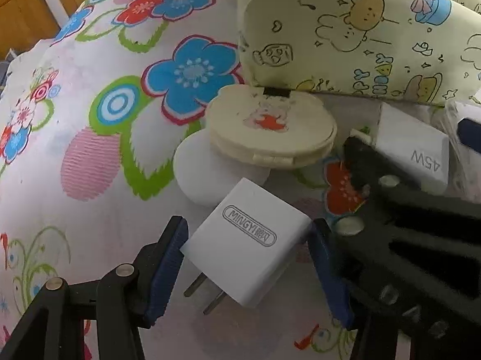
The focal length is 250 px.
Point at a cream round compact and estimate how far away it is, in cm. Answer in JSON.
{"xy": [276, 129], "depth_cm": 13.3}
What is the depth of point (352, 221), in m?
0.062
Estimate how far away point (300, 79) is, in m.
0.160
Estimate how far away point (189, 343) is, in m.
0.109
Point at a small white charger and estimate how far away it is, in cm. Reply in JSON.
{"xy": [244, 246], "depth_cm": 9.9}
